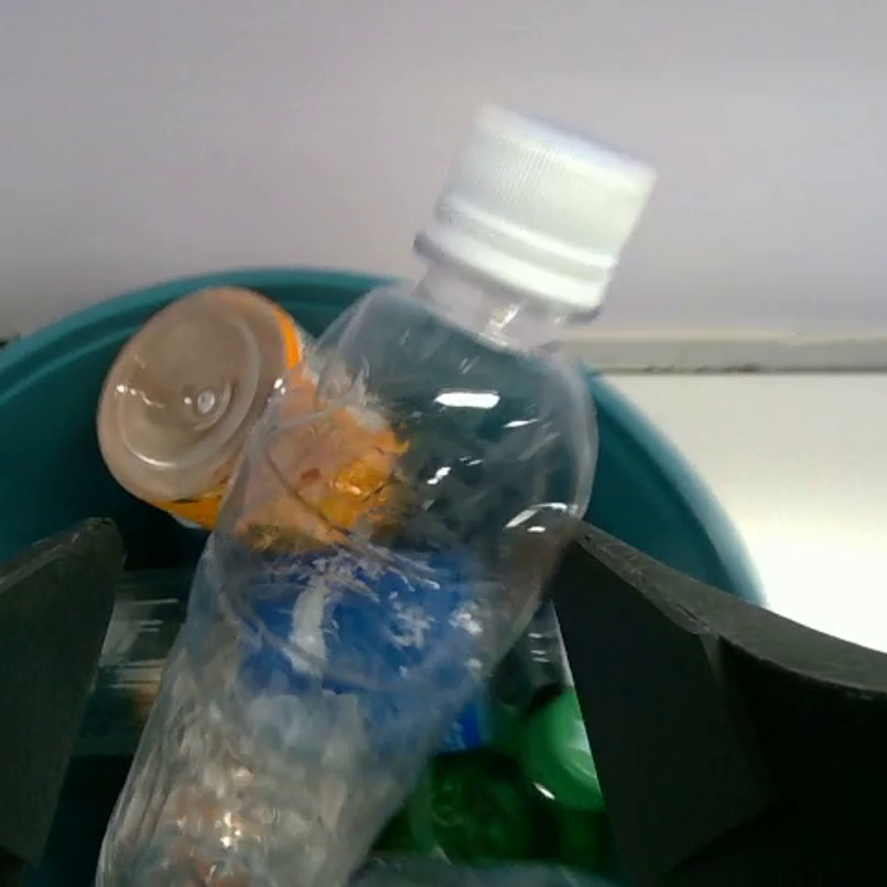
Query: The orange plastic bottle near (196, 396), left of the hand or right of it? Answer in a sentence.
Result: The side of the gripper that the orange plastic bottle near (196, 396) is on is the left.
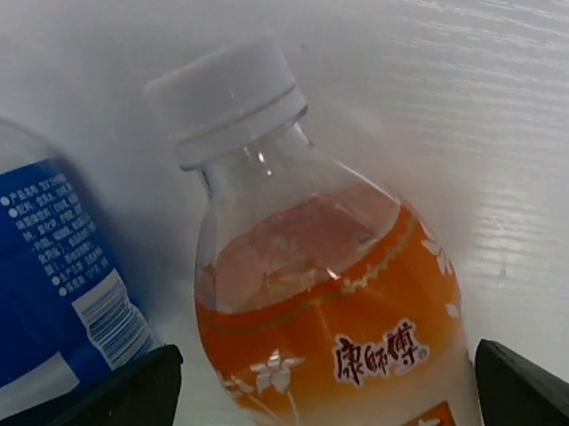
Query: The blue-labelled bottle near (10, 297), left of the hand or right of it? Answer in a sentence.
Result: The side of the gripper that the blue-labelled bottle near (10, 297) is on is the left.
